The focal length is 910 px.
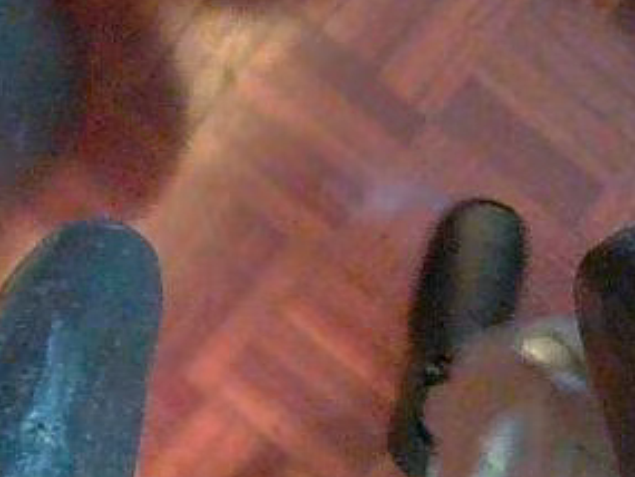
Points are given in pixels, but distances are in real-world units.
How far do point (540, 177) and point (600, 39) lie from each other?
10.5cm

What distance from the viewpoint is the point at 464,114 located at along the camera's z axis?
630 millimetres

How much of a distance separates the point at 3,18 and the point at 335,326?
1.153 ft

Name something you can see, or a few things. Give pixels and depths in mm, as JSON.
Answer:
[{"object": "dark bin", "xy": [1, 21], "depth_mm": 351}, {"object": "parquet floor", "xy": [324, 21], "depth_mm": 624}]

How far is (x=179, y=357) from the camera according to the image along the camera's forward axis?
64.3 centimetres

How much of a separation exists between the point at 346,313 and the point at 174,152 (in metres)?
0.165

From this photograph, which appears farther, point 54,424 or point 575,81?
point 575,81

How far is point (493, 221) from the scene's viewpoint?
0.618 metres

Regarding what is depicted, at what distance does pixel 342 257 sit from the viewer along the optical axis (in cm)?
63.7

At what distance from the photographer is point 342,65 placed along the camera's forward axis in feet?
2.055

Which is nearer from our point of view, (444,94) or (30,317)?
(30,317)

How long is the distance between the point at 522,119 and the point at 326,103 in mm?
138

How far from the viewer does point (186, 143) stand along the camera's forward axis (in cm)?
63.0

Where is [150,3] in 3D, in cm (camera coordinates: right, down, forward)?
(-11.7, -16.4, 62.0)

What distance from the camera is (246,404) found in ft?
2.119

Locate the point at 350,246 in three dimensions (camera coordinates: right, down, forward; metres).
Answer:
(0.022, 0.005, 0.637)

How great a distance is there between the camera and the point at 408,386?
62.4 cm
